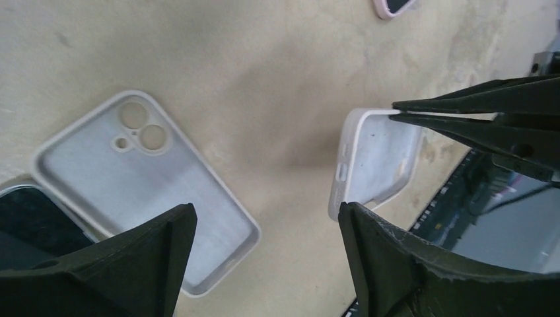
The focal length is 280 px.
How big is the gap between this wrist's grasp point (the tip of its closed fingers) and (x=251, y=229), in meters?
0.101

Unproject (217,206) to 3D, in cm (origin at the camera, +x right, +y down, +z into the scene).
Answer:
(-5.1, 3.5, 21.9)

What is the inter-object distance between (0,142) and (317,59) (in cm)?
21.5

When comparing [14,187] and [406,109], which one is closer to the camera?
[14,187]

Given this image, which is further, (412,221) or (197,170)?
(412,221)

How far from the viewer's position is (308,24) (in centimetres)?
23.0

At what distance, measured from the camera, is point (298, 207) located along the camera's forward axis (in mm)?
266

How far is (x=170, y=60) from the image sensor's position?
18.2cm

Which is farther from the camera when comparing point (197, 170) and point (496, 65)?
point (496, 65)

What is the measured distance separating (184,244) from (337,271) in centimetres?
23.1

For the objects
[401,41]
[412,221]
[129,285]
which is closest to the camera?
[129,285]

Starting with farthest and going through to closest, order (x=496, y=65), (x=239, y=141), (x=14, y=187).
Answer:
(x=496, y=65)
(x=239, y=141)
(x=14, y=187)

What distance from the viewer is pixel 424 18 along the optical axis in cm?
30.5

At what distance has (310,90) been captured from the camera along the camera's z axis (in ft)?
0.804

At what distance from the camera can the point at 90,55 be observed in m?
0.160

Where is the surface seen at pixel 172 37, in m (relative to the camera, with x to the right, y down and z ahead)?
(-0.071, -0.079, 0.180)

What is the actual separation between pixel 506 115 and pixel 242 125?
167mm

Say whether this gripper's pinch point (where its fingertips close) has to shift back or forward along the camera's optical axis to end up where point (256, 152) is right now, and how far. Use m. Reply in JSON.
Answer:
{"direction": "forward", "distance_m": 0.082}

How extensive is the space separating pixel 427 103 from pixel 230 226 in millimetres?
170

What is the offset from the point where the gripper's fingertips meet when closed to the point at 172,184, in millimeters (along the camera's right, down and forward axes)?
(-70, -9, 49)

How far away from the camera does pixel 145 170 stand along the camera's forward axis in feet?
0.610

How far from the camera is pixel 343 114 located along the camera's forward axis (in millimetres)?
271

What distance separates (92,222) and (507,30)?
549 mm

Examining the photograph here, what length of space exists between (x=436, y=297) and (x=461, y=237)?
473 millimetres

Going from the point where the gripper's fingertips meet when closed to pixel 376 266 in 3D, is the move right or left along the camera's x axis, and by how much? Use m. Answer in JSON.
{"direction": "right", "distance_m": 0.040}

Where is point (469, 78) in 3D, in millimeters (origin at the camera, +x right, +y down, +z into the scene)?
(251, -112, 380)

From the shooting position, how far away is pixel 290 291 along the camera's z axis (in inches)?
11.23
